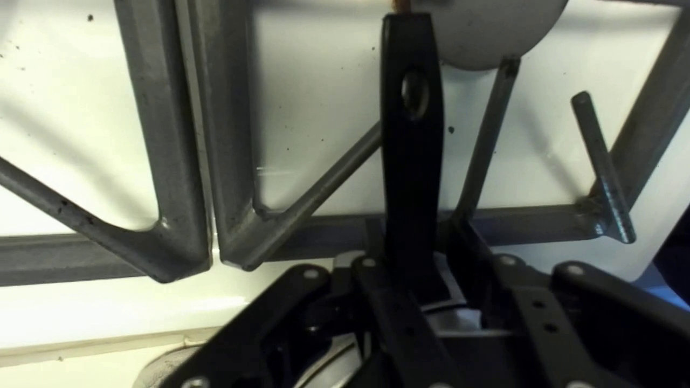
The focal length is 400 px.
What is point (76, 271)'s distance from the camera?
17.5 cm

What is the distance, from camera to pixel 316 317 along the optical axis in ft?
0.38

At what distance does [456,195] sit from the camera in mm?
230

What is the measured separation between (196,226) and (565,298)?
145 mm

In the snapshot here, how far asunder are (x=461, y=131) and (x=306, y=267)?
0.13 metres

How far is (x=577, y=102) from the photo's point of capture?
0.16 meters

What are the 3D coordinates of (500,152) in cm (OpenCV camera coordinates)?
(8.5, -2.5, 22.0)

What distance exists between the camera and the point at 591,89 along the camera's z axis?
0.21 meters

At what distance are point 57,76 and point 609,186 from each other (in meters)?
0.25

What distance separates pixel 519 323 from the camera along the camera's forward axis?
0.301ft

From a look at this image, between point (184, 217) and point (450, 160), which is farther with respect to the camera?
point (450, 160)

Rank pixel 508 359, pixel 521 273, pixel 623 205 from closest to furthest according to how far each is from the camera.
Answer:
pixel 508 359, pixel 521 273, pixel 623 205

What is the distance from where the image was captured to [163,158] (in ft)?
0.52

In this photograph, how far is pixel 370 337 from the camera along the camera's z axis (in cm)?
10.5

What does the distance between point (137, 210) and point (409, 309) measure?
158mm

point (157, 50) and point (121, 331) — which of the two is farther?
point (121, 331)

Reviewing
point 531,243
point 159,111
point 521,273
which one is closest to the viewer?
point 521,273

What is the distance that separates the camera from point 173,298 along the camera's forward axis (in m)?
0.20

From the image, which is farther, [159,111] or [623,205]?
[623,205]

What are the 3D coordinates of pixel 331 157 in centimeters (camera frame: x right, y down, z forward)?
(-0.9, -2.1, 20.8)

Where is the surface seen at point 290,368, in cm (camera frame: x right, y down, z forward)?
(-1.5, 4.5, 10.5)

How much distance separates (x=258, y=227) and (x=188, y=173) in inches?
1.45

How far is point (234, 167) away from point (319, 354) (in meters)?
0.09
